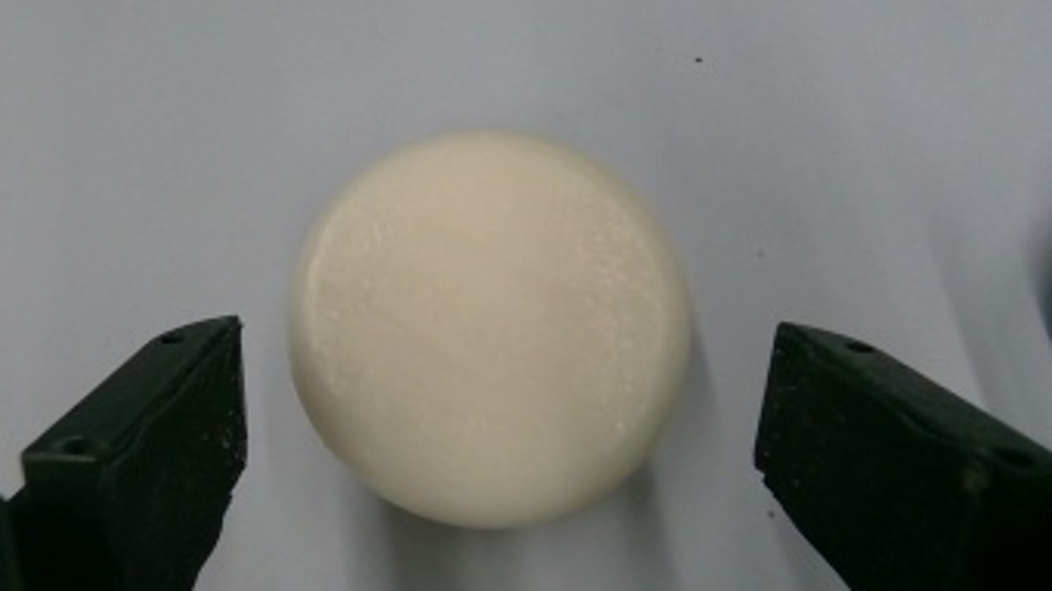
**How far should the jaws open to grab the soap bar located at (493, 329)? In cm, please. Format: JSON**
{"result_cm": 6.0}

